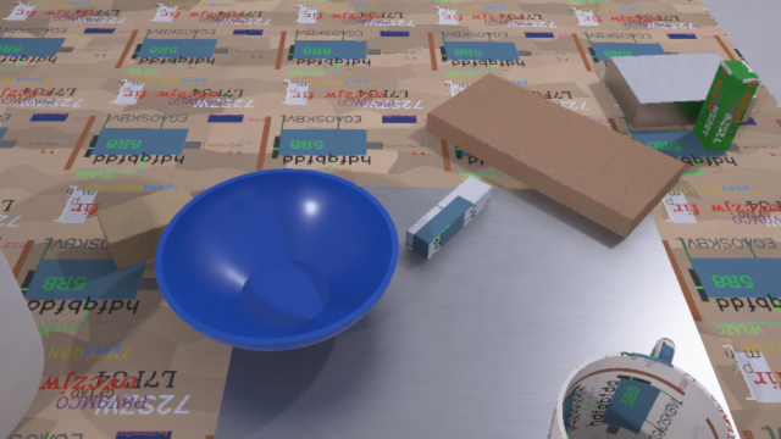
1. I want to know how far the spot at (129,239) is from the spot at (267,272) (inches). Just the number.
3.9
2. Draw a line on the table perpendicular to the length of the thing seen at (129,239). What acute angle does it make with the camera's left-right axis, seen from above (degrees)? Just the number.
58
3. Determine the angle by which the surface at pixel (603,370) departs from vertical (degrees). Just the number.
1
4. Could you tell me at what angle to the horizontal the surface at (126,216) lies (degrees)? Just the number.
0
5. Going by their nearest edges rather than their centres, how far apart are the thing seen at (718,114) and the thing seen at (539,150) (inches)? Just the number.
2.3
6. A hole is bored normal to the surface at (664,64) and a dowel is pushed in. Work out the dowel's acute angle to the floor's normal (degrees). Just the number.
0
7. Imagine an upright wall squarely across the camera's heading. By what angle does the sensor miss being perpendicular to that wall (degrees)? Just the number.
46
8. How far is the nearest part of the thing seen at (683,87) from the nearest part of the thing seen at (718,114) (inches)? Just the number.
0.3
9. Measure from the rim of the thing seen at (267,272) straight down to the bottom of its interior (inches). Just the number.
1.9
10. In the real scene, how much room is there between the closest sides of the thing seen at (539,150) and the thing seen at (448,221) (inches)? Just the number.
1.5
